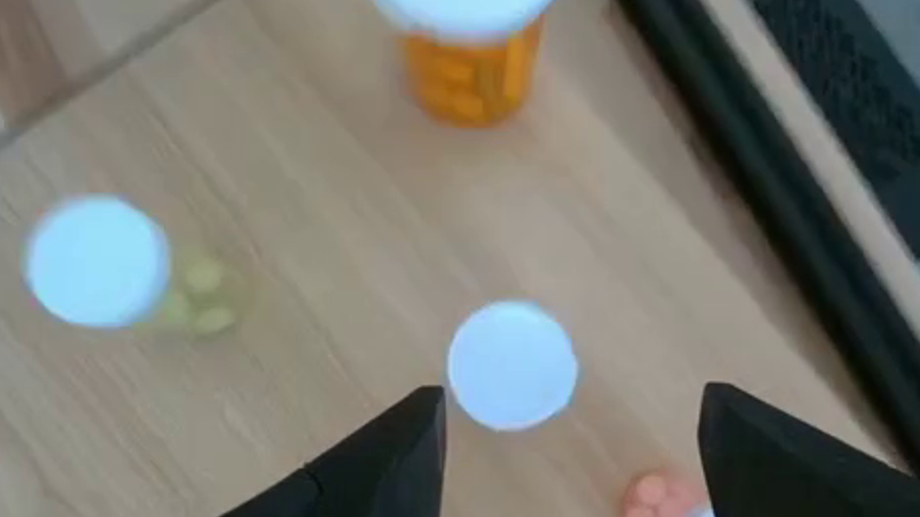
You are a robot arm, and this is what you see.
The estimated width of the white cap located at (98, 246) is 2.8 cm.
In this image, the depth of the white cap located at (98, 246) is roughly 13.5 cm.
